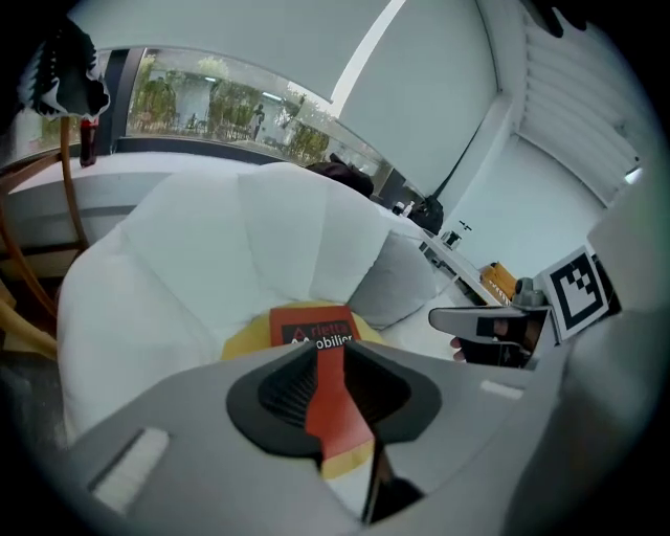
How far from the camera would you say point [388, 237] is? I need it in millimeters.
~498 millimeters
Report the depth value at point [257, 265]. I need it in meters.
~0.328 meters
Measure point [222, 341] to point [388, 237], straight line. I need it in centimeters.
~52.3 centimeters
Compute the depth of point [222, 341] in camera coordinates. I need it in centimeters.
~24.0 centimeters
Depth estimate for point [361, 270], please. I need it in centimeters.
~45.5 centimeters
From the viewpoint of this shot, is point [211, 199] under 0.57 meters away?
yes
